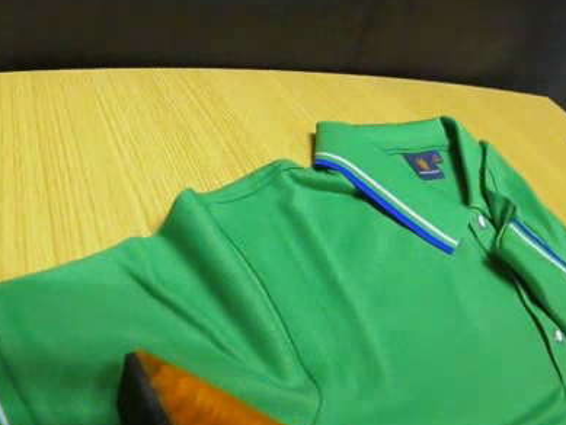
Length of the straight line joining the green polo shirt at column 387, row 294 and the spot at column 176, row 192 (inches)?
It comes to 4.3 in.
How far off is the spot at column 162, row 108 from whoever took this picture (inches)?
Looks like 10.3 in.
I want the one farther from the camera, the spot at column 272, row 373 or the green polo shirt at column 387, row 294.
The green polo shirt at column 387, row 294 is farther.
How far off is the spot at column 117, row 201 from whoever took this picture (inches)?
I'd say 7.5 in.
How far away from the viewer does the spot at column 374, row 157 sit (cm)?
27.2 cm, roughly.
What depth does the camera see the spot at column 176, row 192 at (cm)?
The depth is 20.6 cm.
